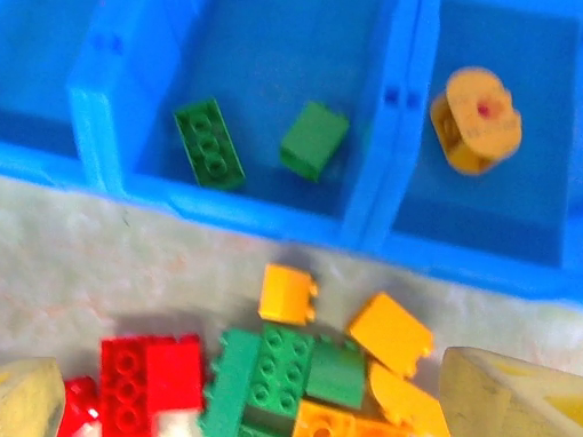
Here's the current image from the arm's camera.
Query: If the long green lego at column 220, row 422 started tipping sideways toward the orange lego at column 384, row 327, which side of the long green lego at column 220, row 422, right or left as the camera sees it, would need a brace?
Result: right
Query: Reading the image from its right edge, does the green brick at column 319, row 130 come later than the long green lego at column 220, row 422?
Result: no
